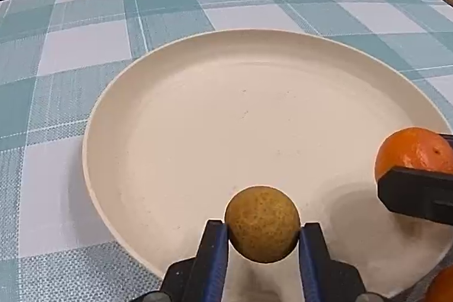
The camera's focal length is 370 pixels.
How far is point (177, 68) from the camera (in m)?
0.256
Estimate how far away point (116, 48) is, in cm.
29.4
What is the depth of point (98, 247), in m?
0.167
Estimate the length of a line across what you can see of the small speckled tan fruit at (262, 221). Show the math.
Real size ≈ 2.9 cm
Endpoints: (253, 187), (273, 262)
Size in pixels = √((273 − 253)² + (262 − 187)²) = 78 px
